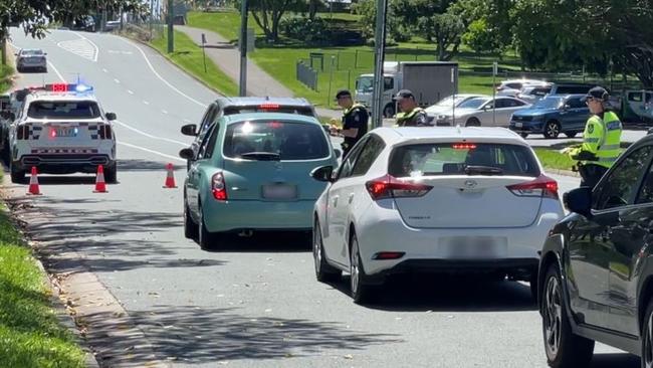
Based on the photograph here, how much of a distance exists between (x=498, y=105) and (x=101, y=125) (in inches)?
1160

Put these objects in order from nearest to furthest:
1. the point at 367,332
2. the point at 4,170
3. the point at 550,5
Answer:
the point at 367,332 → the point at 4,170 → the point at 550,5

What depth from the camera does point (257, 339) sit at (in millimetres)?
10516

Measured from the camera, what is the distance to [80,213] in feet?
71.8

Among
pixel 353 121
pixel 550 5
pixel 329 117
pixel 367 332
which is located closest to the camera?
pixel 367 332

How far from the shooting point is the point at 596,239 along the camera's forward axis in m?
8.27

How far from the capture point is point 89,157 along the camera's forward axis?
28.1 m

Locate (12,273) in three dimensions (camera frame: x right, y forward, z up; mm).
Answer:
(-2830, 12672, -811)

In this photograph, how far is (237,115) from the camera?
17.5 metres

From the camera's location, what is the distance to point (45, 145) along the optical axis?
2772 centimetres

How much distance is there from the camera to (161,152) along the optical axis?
4328cm

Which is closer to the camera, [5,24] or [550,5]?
[5,24]

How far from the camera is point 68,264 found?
15.3 meters

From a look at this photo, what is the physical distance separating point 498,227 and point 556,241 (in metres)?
2.63

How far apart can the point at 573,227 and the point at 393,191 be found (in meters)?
3.09

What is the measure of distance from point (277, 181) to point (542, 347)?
6.96 metres

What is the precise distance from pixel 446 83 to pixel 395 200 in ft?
158

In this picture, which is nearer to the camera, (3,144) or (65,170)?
(65,170)

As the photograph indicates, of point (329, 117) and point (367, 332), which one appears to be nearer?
point (367, 332)

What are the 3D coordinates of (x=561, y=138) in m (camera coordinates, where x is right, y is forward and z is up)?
(9.06, 54.31, 1.77)

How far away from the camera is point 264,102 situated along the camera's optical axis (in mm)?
19828

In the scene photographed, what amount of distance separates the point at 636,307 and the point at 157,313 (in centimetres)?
540

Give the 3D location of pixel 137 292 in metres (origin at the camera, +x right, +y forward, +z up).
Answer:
(-1.78, 13.23, -1.02)
